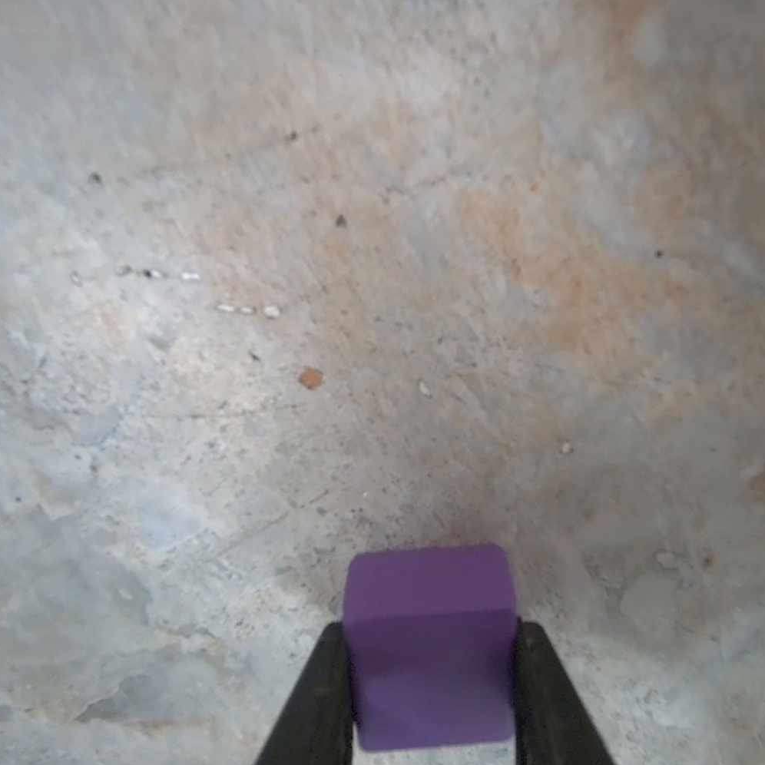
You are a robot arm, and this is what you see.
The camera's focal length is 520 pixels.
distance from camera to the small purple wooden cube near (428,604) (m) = 0.088
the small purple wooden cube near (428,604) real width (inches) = 1.1
